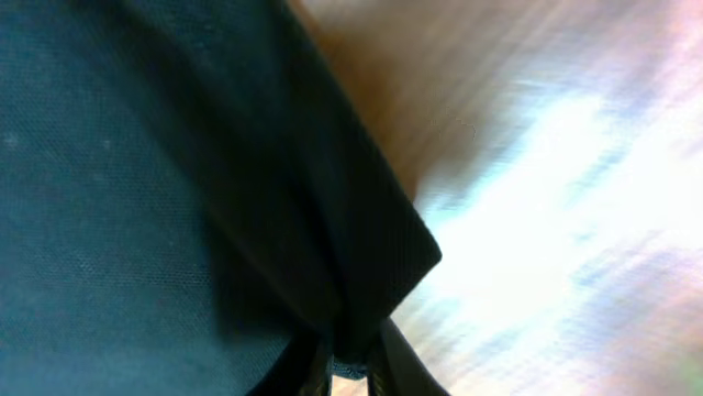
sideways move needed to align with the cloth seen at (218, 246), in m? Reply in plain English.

The lateral move that lines the hand up with the cloth seen at (218, 246) is 0.03m to the left.

